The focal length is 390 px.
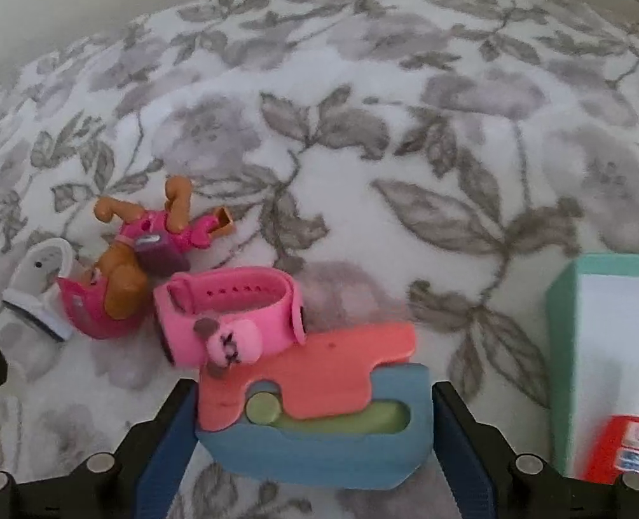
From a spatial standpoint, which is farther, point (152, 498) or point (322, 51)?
point (322, 51)

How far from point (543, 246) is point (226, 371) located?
13.4cm

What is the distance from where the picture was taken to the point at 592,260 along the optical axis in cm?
11.1

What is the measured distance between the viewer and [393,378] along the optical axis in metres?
0.105

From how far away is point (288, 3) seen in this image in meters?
0.261

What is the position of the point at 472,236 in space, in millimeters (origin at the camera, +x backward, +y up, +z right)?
(-154, 10, 64)

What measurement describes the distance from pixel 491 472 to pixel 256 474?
0.217 ft

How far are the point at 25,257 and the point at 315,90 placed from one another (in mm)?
189

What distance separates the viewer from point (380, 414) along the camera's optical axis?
0.101m

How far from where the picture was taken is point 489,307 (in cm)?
14.1

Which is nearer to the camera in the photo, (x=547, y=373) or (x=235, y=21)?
(x=547, y=373)

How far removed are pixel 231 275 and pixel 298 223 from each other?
2.05 inches

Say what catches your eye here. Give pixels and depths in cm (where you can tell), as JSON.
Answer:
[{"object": "mint-edged tray", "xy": [564, 342], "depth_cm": 11.0}, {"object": "glue stick", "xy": [628, 425], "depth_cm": 9.3}, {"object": "soft floral blanket", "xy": [367, 101], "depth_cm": 19.6}, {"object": "pink watch", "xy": [234, 320]}]

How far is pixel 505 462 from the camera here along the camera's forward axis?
0.070 meters

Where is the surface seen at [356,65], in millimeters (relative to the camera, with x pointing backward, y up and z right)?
(-210, 115, 22)

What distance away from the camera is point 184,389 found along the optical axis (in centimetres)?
10.2

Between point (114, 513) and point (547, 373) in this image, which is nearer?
point (114, 513)

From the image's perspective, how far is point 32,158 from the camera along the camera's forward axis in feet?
0.804
